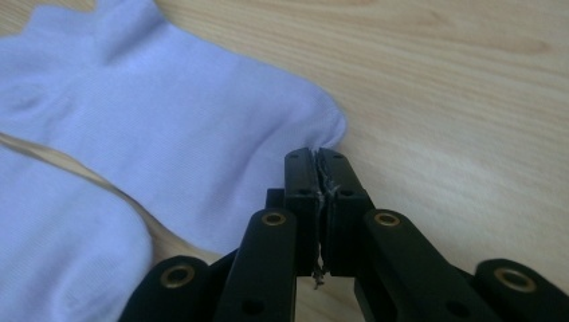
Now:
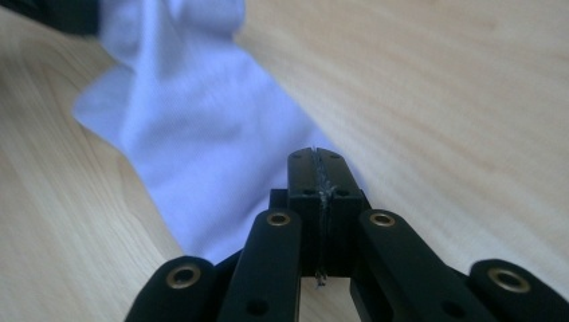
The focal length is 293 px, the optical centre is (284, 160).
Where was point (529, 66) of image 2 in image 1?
[324, 18]
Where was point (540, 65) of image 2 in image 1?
[335, 13]
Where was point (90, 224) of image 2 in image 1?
out of view
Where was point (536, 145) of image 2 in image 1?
[340, 115]
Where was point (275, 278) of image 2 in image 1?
on the gripper
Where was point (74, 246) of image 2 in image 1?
out of view
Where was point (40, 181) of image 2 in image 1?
out of view
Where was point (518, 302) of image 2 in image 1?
on the gripper
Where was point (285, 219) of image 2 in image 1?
on the gripper
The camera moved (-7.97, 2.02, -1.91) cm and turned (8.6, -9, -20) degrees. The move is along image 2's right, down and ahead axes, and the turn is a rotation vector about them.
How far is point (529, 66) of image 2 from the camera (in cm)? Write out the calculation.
Same point in image 1: (324, 18)
Lens distortion: small
With the camera's turn undone = (324, 18) rotated by (-8.6, 9, 20) degrees = (407, 93)
Disparity in x = 407 - 529 = -122 px
Pixels from centre = 407 - 284 = 123 px
Depth = (focal length · move right - pixels from centre · move ahead) / disparity = (293 · (-7.97) - 123 · (-1.91)) / (-122) = (-2335.21 - (-234.93)) / (-122) = -2100.28 / (-122) = 17.2 cm
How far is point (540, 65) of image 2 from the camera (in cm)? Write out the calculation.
Same point in image 1: (335, 13)
Lens distortion: small
With the camera's turn undone = (335, 13) rotated by (-8.6, 9, 20) degrees = (419, 91)
Disparity in x = 419 - 540 = -121 px
Pixels from centre = 419 - 284 = 135 px
Depth = (focal length · move right - pixels from centre · move ahead) / disparity = (293 · (-7.97) - 135 · (-1.91)) / (-121) = (-2335.21 - (-257.85)) / (-121) = -2077.36 / (-121) = 17.2 cm
